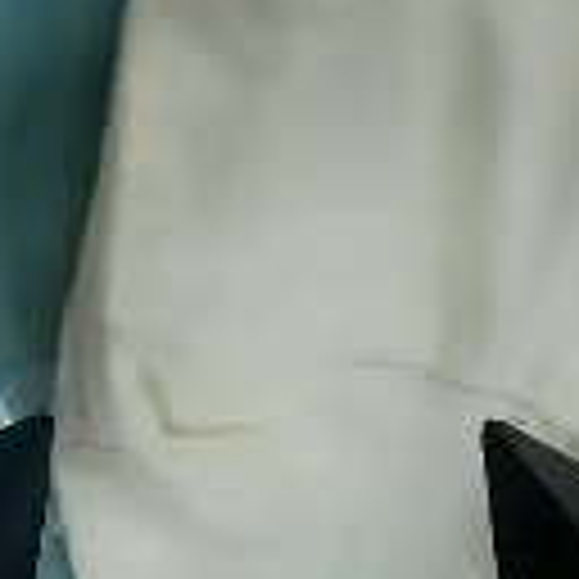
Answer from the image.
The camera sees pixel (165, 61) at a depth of seventeen centimetres.
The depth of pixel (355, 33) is twenty centimetres.
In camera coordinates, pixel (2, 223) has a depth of sixteen centimetres.
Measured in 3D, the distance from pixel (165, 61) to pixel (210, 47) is one centimetre.
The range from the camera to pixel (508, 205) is twenty-six centimetres.
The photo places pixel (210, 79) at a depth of eighteen centimetres.
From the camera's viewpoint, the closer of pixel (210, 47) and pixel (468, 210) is pixel (210, 47).
